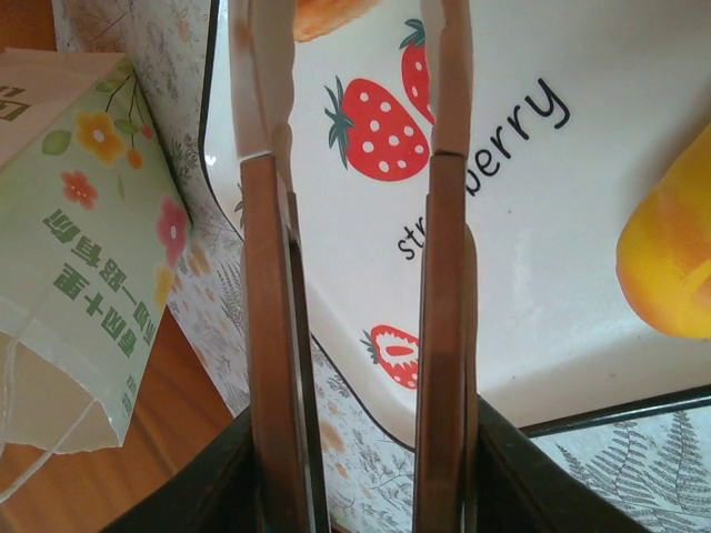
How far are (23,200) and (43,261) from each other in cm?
3.7

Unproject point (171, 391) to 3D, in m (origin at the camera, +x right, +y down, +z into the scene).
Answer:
(-0.332, 0.216, 0.769)

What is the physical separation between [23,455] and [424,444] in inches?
31.73

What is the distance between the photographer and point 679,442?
6.34 inches

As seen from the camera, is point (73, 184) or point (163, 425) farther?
point (163, 425)

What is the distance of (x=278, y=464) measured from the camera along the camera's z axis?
7.1 cm

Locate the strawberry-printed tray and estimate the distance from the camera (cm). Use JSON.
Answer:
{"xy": [578, 168], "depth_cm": 14.0}

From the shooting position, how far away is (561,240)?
0.155 meters

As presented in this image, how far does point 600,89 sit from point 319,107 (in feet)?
0.437

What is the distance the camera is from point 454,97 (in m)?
0.085

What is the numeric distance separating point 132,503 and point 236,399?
10.09 inches

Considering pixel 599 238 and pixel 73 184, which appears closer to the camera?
pixel 599 238

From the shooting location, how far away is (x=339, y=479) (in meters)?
0.478

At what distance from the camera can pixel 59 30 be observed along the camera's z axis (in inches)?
19.20

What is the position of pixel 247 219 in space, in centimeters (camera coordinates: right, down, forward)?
(-2.0, -1.0, 8.0)

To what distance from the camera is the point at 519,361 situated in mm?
196

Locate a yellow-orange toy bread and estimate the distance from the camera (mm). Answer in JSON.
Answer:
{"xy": [667, 262], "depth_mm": 106}

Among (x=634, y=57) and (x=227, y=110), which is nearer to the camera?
(x=634, y=57)

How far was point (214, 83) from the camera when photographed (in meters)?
0.262
